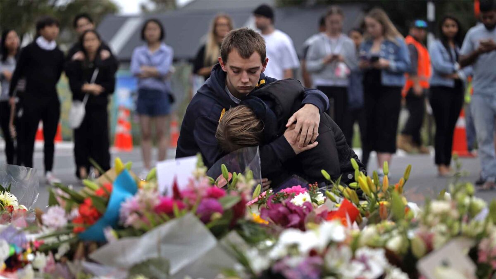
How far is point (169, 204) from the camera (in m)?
3.955
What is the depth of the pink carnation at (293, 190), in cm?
591.8
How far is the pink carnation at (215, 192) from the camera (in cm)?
414.5
